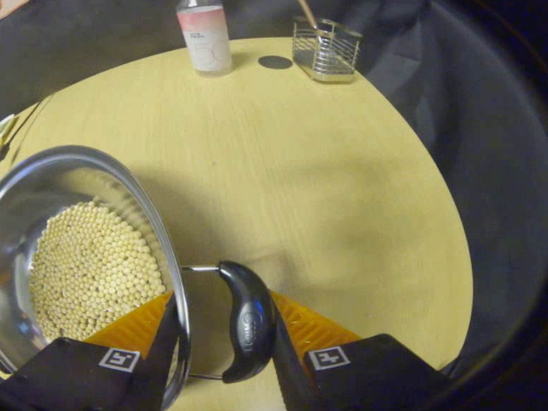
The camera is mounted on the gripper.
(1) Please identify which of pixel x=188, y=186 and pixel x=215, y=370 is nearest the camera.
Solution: pixel x=215, y=370
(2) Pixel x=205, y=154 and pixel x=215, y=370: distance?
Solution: 23.5 cm
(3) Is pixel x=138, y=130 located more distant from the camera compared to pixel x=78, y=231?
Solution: yes
